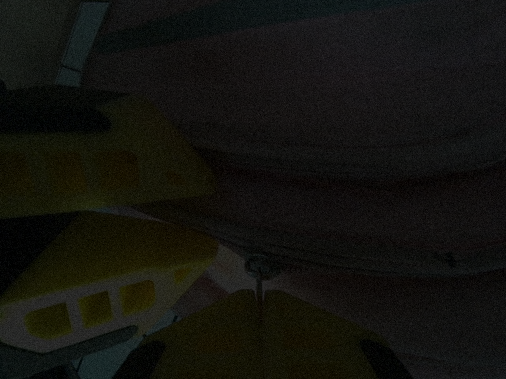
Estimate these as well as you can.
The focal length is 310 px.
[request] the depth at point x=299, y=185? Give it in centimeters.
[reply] 9.8 cm
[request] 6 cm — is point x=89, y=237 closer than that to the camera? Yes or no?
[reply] no
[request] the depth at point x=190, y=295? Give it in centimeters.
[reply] 13.5 cm
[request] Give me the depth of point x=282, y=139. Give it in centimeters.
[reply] 9.9 cm
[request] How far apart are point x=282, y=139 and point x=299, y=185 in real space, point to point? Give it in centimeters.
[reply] 1.6 cm
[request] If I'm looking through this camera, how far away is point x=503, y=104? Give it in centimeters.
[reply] 8.1 cm
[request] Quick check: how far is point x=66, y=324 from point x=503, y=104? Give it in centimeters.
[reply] 13.6 cm
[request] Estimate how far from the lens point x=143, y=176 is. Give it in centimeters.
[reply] 8.2 cm
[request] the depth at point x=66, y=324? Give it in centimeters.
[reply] 9.1 cm
